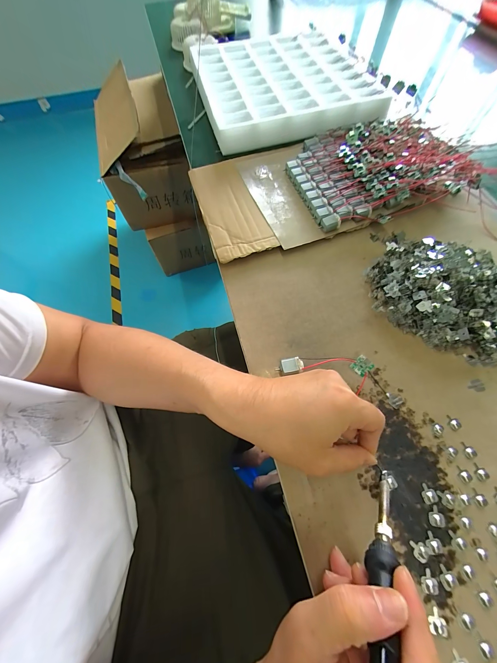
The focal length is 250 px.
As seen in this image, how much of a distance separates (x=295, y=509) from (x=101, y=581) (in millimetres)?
192

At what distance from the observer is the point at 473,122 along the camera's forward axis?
0.991 m

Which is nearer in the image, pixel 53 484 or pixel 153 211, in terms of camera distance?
pixel 53 484

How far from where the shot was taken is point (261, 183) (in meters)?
0.403

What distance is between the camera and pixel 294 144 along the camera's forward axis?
43.5cm

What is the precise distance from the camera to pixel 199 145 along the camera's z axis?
0.463 meters

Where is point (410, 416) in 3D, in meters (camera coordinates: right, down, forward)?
(0.167, 0.088, 0.255)

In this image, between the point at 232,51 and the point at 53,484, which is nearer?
the point at 53,484

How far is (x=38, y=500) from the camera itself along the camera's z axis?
0.773 feet

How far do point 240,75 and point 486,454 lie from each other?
2.330 ft

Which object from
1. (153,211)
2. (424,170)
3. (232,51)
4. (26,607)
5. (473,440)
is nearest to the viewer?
(26,607)

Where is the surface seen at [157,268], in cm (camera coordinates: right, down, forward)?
(-46.7, -32.1, 126.4)

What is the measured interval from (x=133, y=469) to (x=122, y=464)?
0.015 metres

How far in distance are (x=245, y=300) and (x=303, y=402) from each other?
0.535ft

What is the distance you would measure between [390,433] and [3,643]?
33.8cm

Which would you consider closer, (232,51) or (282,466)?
(282,466)

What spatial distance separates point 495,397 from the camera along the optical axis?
25.9 centimetres

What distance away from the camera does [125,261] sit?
4.293 ft

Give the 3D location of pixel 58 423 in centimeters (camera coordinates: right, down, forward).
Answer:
(-21.7, 10.5, 28.3)

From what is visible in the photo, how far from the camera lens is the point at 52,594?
20.1 centimetres

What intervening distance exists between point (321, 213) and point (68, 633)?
500mm

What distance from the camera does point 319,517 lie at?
22.4 centimetres

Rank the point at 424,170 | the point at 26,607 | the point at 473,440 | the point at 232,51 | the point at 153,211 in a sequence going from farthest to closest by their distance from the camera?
the point at 153,211 → the point at 232,51 → the point at 424,170 → the point at 473,440 → the point at 26,607
